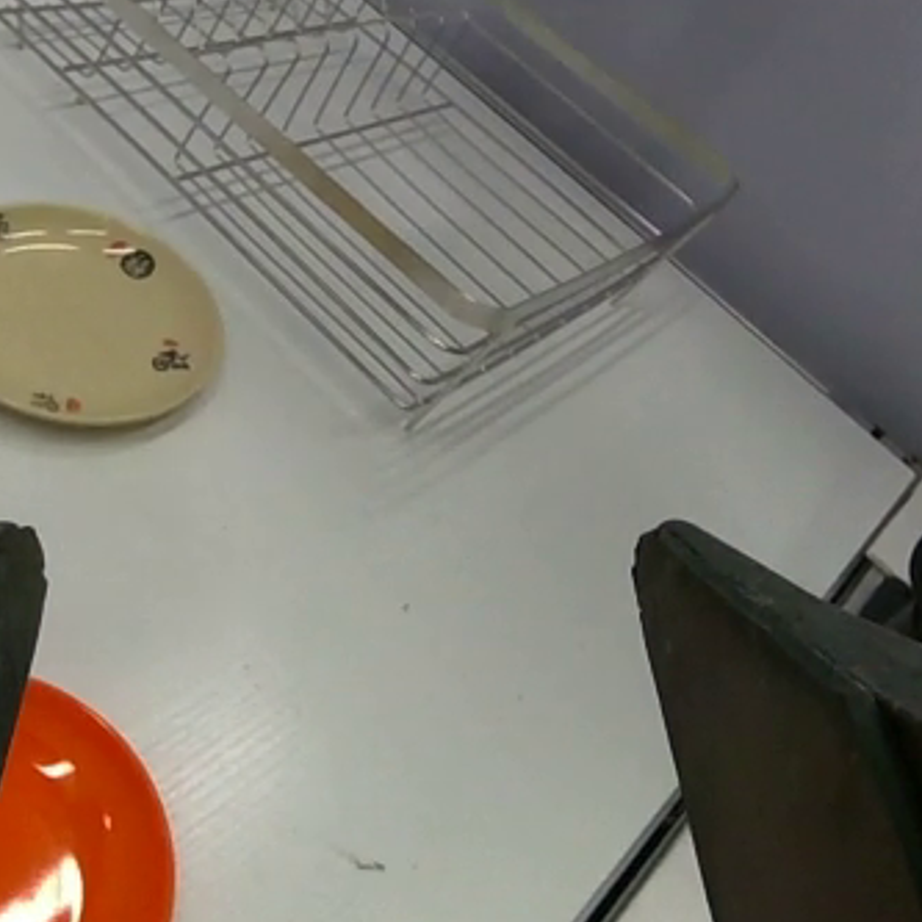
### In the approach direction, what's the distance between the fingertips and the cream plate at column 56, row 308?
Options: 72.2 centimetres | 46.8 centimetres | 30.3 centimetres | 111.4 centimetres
30.3 centimetres

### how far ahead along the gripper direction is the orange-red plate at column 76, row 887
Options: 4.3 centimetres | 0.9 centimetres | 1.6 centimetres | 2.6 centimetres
2.6 centimetres

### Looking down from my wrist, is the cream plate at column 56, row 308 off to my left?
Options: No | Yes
Yes

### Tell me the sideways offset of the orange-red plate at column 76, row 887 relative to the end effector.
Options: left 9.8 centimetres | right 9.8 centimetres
left 9.8 centimetres

